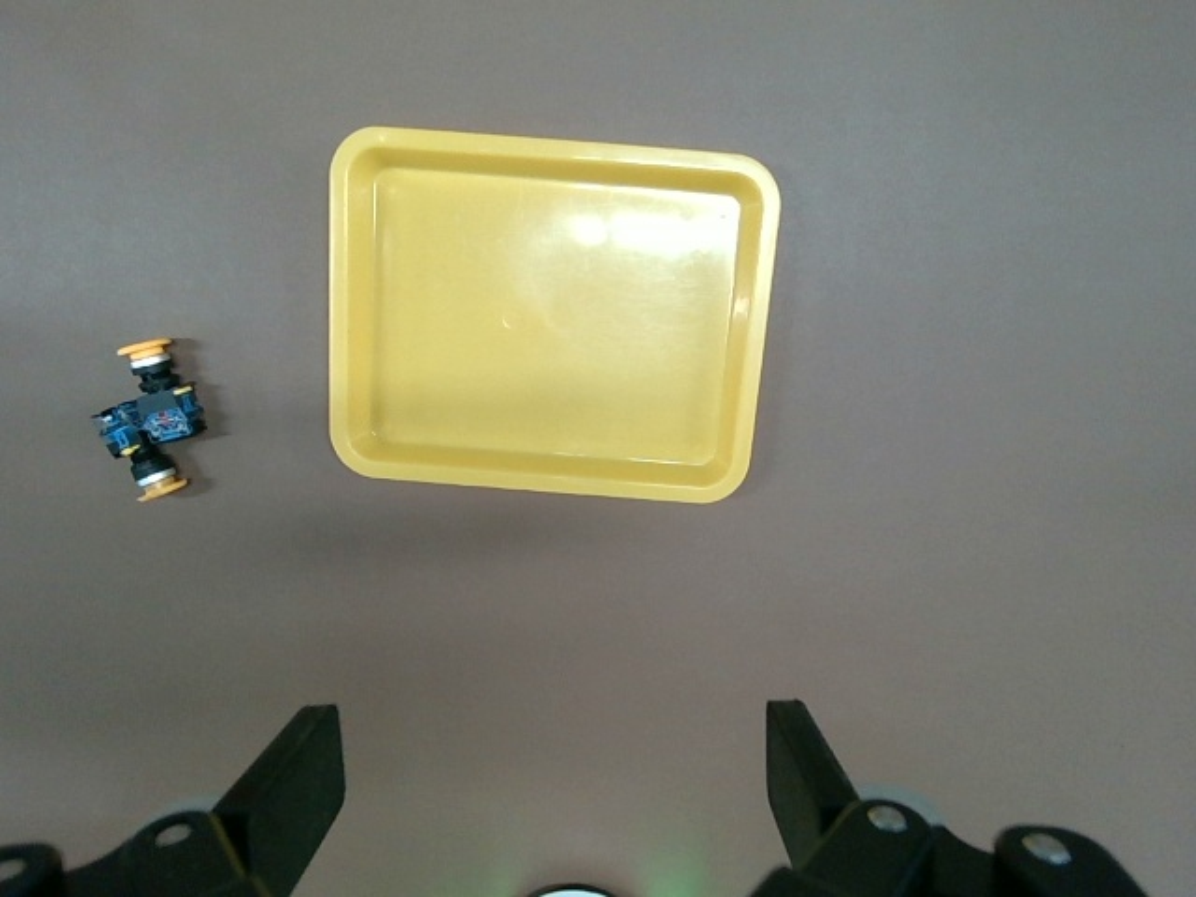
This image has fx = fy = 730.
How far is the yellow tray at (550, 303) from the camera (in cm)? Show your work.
True span ≈ 32.9 cm
Edges: (330, 298), (763, 331)
Span in the image = √((763 − 330)² + (331 − 298)²) = 434 px
Depth = focal length × true span / span in the image = 730 × 32.9 / 434 = 55.3 cm
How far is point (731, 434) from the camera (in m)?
0.57
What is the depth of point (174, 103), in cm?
54.6
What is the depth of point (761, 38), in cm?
52.6
